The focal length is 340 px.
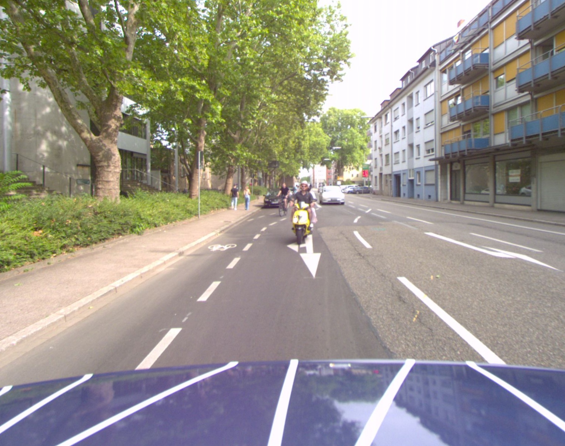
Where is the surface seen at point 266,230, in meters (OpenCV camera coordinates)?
(-0.58, 0.25, 13.49)

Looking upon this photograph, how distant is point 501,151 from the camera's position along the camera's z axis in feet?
66.6

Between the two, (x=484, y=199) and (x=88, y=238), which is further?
(x=484, y=199)

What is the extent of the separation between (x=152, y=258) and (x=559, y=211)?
18.4 m

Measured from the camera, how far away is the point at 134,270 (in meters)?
7.26

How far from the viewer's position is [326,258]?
813 cm

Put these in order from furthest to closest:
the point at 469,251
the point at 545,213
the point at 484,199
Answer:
the point at 484,199, the point at 545,213, the point at 469,251

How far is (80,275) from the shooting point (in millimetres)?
6768

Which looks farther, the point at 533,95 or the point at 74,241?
the point at 533,95

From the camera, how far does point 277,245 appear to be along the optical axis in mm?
10099

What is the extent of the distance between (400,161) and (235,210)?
85.3 ft

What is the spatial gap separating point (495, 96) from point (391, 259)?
63.3 ft

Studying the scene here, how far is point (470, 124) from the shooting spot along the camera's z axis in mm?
23913

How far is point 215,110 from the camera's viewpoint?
1502 centimetres

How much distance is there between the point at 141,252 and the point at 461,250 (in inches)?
315

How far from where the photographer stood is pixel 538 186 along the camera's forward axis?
1737cm

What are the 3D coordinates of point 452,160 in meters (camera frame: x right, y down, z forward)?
(13.88, -5.09, 26.95)

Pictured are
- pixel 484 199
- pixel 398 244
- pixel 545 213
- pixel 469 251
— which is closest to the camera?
pixel 469 251

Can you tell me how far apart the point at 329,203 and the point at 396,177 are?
1772 centimetres

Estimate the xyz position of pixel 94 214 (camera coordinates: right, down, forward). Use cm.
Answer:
(-478, -26, 902)

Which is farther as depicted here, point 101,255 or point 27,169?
point 27,169

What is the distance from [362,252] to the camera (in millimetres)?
8540

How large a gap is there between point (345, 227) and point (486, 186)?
17725 mm
